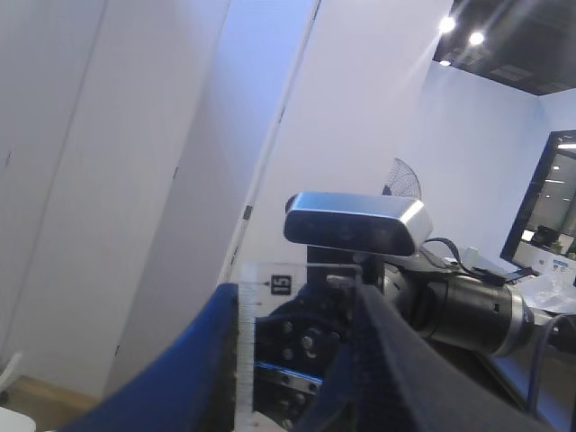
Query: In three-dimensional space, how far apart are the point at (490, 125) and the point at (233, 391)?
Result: The Euclidean distance from the point at (490, 125) to the point at (233, 391) measures 4540 mm.
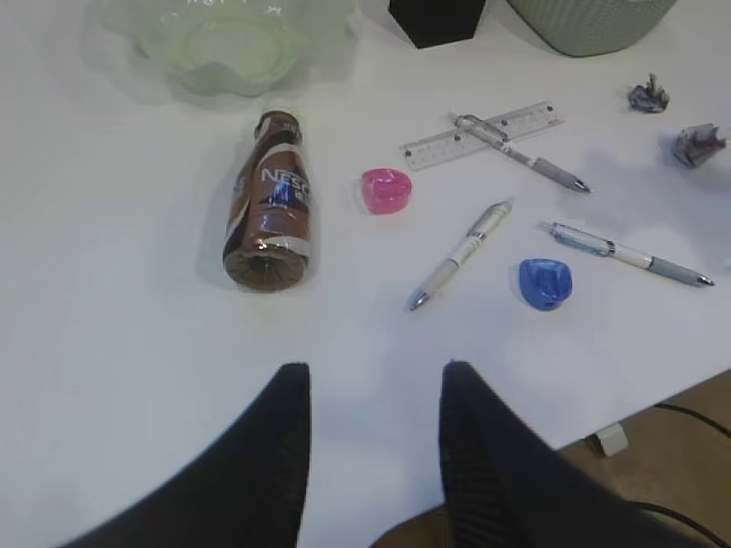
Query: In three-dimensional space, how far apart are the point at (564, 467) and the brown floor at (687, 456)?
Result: The Euclidean distance from the point at (564, 467) to the brown floor at (687, 456) measures 1275 mm.
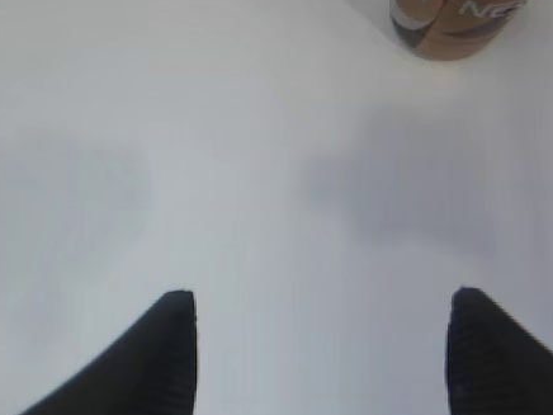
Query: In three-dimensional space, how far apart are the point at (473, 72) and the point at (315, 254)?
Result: The Euclidean distance from the point at (473, 72) to the point at (315, 254) measures 127 mm.
